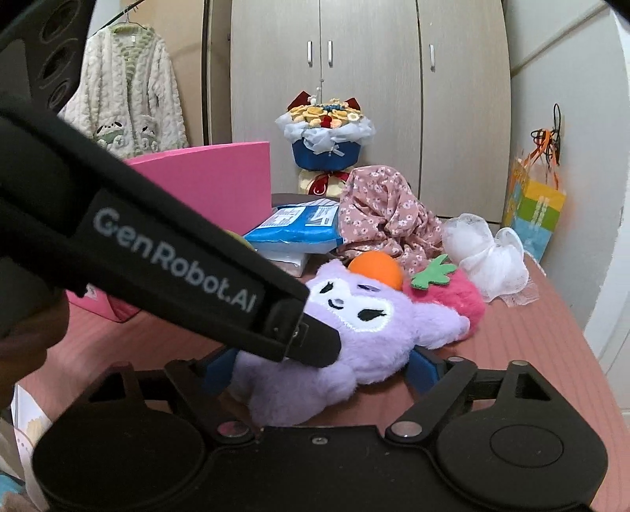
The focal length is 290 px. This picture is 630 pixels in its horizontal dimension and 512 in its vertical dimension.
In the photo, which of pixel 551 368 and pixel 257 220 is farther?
pixel 257 220

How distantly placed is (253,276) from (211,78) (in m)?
1.393

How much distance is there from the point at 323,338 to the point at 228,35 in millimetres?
1539

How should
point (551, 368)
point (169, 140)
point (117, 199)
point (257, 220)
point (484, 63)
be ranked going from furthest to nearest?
1. point (169, 140)
2. point (484, 63)
3. point (257, 220)
4. point (551, 368)
5. point (117, 199)

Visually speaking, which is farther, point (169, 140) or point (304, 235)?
point (169, 140)

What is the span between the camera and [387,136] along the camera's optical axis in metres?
0.925

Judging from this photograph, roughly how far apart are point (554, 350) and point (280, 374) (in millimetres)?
194

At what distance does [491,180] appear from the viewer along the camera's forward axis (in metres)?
0.912

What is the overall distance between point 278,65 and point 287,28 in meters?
0.167

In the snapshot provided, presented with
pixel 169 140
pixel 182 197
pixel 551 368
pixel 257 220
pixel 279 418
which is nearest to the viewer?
pixel 279 418

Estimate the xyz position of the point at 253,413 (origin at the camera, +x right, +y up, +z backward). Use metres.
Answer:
(-0.028, -0.058, -0.115)

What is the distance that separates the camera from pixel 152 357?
0.157 m

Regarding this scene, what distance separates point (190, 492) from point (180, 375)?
4.7 cm

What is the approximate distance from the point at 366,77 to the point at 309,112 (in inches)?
12.87

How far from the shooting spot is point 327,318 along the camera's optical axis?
0.137 m

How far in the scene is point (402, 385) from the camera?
14.4cm

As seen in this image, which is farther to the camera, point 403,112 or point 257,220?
point 403,112

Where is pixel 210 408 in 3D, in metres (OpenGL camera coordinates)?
(-0.027, -0.032, -0.064)

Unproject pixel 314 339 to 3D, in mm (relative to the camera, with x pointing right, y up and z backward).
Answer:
(-1, -21, -101)

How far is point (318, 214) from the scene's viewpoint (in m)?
0.288

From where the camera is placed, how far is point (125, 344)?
165 millimetres

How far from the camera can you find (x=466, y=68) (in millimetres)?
742

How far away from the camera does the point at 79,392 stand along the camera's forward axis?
0.120 meters
